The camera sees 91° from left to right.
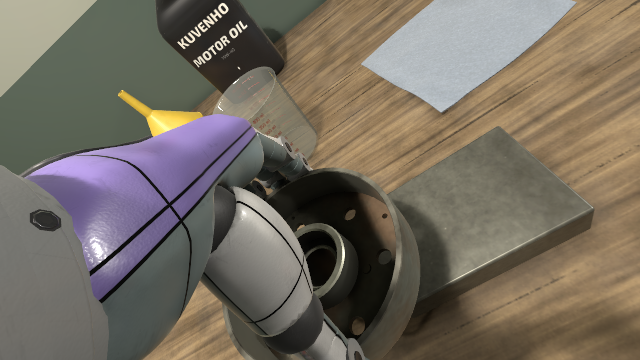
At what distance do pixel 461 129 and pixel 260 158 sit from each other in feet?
0.756

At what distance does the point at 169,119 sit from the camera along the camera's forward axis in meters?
0.553

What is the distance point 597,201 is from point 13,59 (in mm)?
771

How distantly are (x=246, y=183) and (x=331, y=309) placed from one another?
96mm

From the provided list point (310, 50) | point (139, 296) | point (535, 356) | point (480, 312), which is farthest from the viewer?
point (310, 50)

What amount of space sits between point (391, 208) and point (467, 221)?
0.089 meters

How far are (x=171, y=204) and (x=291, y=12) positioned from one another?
59.7 centimetres

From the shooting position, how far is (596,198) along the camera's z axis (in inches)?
8.31

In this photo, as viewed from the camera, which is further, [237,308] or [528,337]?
[528,337]

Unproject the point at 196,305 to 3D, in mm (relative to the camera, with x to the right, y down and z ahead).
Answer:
(-139, 141, 358)

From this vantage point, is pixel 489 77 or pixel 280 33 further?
pixel 280 33

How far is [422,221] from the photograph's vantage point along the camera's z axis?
235 millimetres

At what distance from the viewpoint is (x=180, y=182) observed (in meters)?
0.074

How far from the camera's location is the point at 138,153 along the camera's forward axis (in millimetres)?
73

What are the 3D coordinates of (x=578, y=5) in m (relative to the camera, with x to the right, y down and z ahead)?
(0.239, -0.161, 0.293)

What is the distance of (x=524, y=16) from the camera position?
319 mm

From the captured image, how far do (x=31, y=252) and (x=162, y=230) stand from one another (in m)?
0.022

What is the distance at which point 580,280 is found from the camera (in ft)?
0.638

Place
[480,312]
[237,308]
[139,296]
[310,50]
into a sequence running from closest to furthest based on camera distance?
[139,296], [237,308], [480,312], [310,50]

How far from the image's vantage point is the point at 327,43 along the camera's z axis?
1.632ft

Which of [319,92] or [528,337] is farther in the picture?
[319,92]

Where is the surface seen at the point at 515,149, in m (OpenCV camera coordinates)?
(0.139, -0.022, 0.225)

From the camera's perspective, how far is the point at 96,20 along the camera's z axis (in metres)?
0.507
